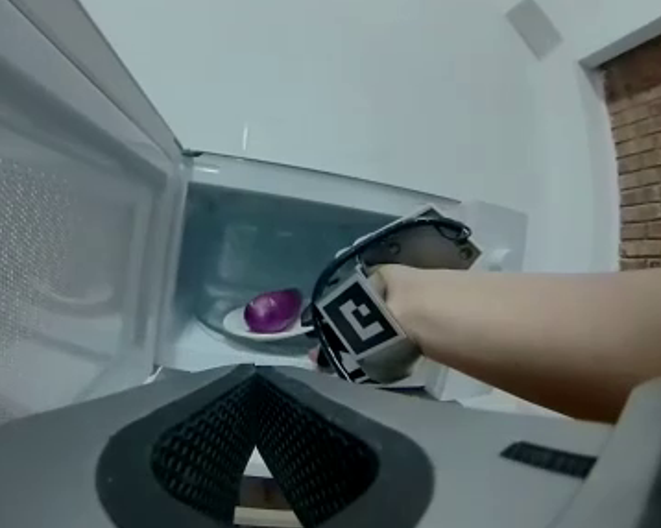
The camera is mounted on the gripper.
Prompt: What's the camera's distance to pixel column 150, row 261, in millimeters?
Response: 210 mm

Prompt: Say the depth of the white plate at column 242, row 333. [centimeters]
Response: 32.0 cm

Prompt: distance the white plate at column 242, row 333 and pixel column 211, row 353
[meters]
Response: 0.049 m

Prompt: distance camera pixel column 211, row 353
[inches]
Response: 11.0 in

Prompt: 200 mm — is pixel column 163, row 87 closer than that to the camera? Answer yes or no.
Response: no

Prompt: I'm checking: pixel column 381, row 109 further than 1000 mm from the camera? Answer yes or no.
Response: no

